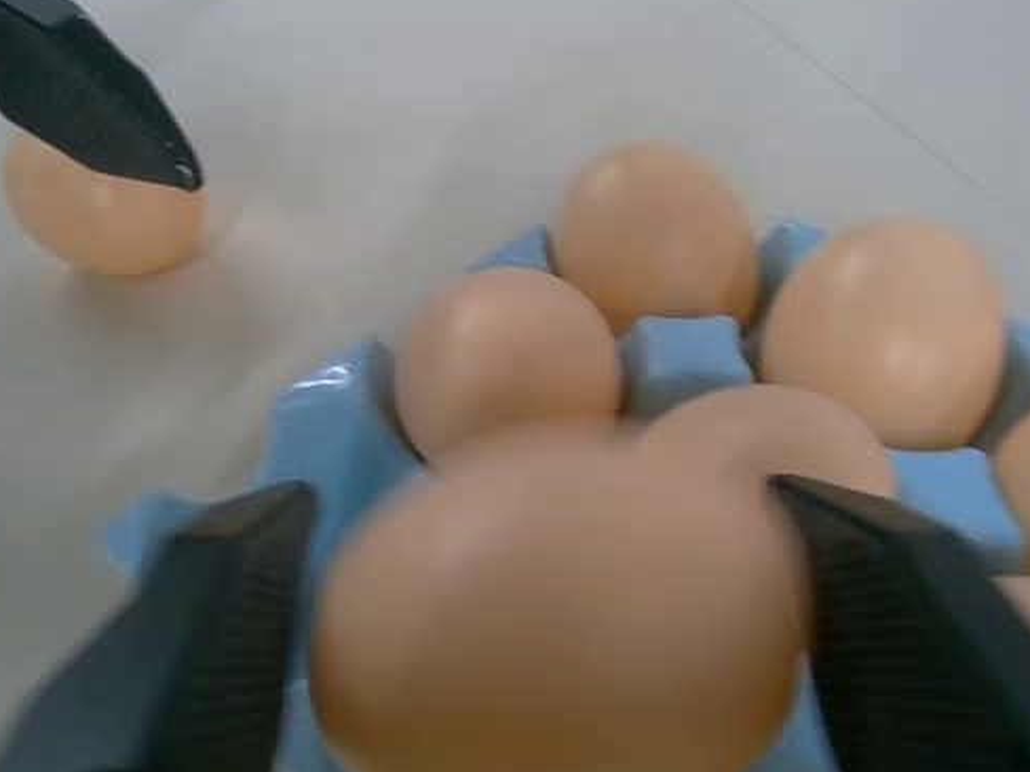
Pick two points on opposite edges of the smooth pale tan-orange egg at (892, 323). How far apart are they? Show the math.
Physical span ≈ 4.3 cm
Opposite edges: (795, 272), (998, 379)
Apparent span = √((998 - 795)² + (379 - 272)²) = 229 px
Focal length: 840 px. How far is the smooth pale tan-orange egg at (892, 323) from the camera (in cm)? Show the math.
Depth = focal length · physical span / apparent span = 840 · 4.3 / 229 = 15.8 cm
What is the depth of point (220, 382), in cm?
19.7
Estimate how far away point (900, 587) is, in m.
0.072
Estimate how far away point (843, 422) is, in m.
0.130
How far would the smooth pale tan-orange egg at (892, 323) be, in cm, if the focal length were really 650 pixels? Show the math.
Depth = focal length · physical span / apparent span = 650 · 4.3 / 229 = 12.2 cm
